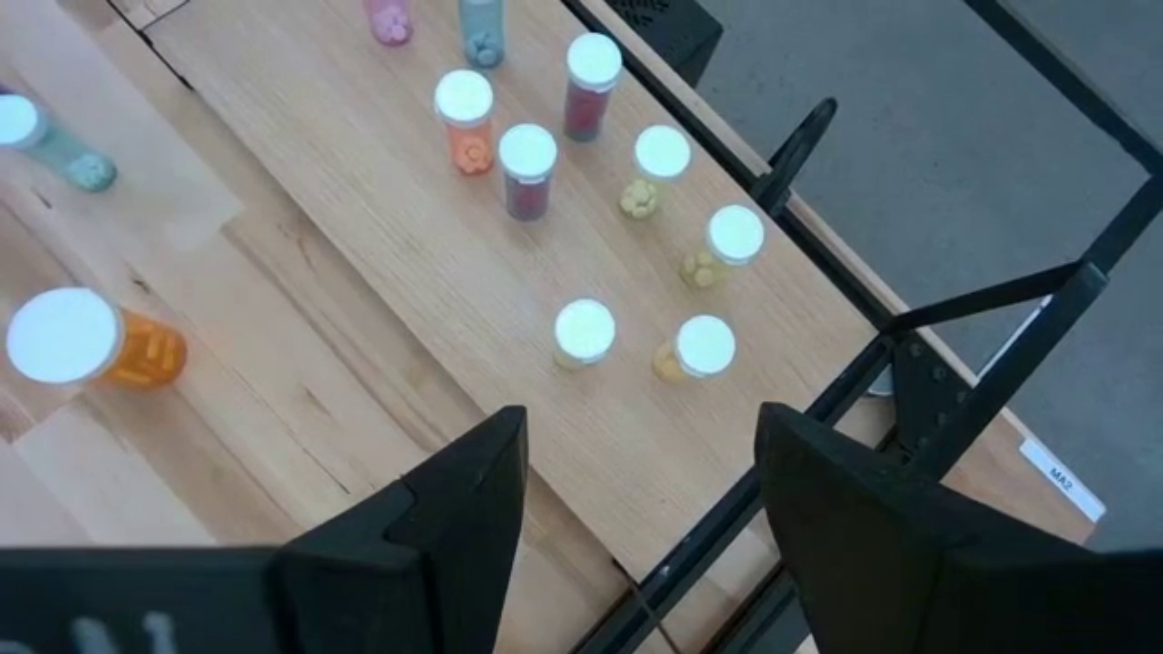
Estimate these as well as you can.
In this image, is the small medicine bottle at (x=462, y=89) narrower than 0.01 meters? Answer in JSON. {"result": false}
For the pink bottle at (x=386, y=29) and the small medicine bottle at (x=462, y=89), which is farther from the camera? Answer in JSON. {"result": "pink bottle"}
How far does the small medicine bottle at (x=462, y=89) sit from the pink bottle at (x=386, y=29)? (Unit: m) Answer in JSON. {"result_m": 0.097}
